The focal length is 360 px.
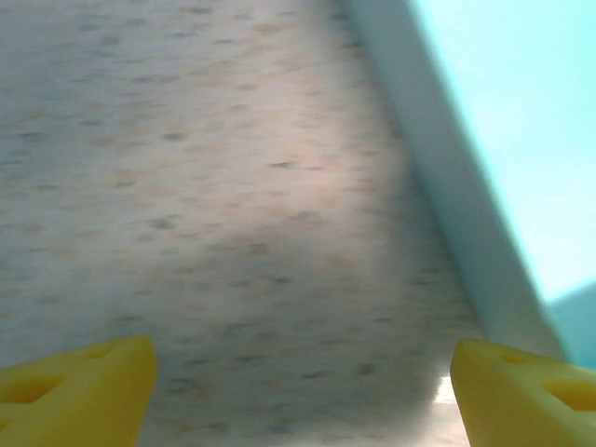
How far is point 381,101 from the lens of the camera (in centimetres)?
11.5

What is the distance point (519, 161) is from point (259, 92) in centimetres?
8.7

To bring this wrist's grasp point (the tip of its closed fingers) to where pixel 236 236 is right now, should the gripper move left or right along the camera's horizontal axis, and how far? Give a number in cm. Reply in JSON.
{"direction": "left", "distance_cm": 2.0}

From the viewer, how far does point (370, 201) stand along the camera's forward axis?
0.368 feet

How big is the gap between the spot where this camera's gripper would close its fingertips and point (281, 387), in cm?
2.0

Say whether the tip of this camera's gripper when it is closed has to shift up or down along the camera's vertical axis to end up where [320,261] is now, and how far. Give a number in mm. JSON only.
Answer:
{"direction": "up", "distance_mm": 23}

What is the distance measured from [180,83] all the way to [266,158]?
1.37 inches

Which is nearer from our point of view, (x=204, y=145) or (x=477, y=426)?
(x=477, y=426)

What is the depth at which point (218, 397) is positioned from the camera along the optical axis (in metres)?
0.10

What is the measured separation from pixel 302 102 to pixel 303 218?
1.41 inches

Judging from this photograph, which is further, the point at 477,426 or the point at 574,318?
the point at 574,318

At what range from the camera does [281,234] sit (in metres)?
0.11

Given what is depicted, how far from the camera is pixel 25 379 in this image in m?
0.07

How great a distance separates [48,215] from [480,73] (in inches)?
5.54

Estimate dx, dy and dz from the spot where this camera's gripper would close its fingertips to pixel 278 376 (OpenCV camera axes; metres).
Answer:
(-0.007, 0.011, 0.013)

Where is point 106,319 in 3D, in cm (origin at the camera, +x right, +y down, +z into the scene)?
(-5.5, 2.8, 10.3)

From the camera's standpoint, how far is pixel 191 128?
0.11m

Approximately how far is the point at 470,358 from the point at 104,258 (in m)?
0.10

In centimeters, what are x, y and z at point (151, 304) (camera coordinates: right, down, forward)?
(-4.2, 2.4, 10.4)

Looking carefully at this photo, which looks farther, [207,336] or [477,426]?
[207,336]

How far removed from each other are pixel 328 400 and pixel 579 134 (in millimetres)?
119

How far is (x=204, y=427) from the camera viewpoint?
0.10 m

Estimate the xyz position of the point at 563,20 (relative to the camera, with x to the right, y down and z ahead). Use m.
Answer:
(0.090, -0.069, 0.122)

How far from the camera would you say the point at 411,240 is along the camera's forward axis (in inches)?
4.43

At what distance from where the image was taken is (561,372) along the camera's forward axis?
7.1cm
